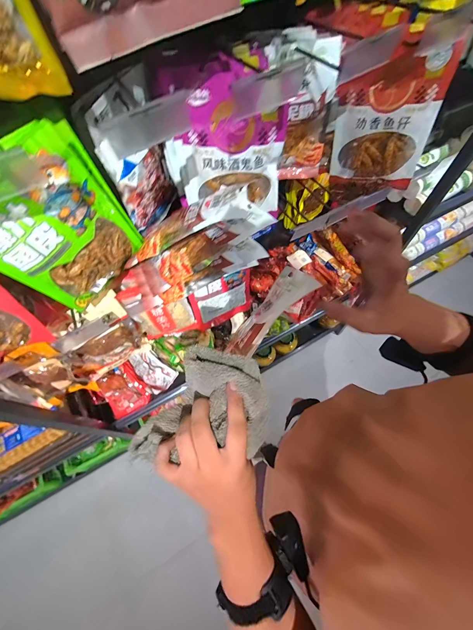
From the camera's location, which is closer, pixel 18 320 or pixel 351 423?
pixel 351 423

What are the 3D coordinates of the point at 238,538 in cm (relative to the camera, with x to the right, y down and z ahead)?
(0.2, 23.4, 27.5)

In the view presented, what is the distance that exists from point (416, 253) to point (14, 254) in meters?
1.420

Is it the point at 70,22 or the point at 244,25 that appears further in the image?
the point at 244,25

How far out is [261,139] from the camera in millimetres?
470

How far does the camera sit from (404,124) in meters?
0.546

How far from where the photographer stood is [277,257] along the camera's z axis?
3.898 feet

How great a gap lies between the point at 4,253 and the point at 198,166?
1.157 ft

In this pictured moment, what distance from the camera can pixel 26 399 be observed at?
0.684 meters

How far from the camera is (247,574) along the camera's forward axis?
0.273 metres

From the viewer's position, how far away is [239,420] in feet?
0.862

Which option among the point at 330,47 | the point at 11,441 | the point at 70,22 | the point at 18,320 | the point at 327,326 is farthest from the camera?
the point at 327,326

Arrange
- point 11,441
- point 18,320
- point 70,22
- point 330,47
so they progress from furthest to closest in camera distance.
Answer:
point 11,441 → point 330,47 → point 18,320 → point 70,22

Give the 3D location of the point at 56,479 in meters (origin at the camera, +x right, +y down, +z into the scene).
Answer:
(-0.812, 0.739, 1.184)

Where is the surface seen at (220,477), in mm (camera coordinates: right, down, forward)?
(-15, 157, 255)

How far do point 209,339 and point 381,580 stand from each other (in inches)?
31.01

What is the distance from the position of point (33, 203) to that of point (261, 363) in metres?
1.193

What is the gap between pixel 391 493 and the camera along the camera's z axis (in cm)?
23.2

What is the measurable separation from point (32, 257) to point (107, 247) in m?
0.120

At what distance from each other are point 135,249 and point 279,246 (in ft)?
2.786

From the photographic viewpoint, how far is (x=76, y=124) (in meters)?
0.436

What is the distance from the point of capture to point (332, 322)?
1.463 m

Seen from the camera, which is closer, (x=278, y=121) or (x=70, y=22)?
(x=70, y=22)
